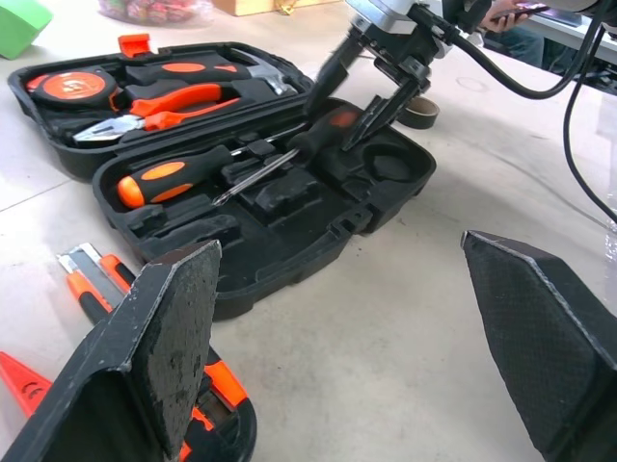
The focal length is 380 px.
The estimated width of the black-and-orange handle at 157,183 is 1 in.
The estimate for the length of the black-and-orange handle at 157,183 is 3 in.
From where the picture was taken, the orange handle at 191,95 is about 13 in away.
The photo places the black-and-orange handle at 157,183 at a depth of 9 in.
